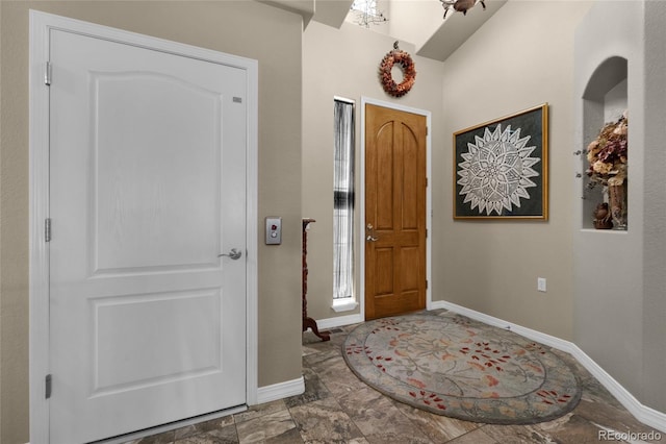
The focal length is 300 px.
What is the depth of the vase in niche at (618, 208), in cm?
216.0
